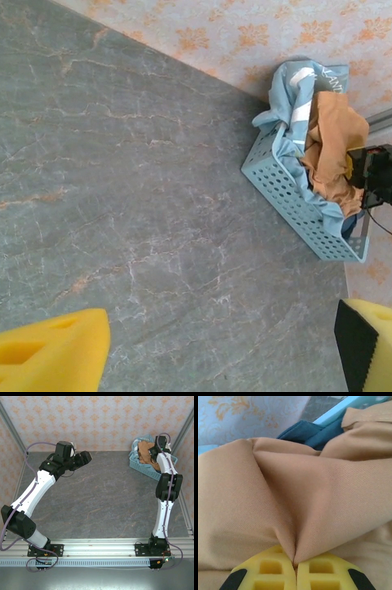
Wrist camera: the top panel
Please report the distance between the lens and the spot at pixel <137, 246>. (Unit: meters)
It's 0.401 m away.
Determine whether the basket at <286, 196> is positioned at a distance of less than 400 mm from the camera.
Nope
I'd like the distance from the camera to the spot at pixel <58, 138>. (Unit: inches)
I'd say 14.7 in.
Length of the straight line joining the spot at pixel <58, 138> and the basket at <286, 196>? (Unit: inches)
That's roughly 13.8 in.
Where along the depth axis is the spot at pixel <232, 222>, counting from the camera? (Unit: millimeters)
The spot at pixel <232, 222> sits about 506 mm away.
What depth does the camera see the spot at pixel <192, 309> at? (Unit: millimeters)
It's roughly 427 mm from the lens.
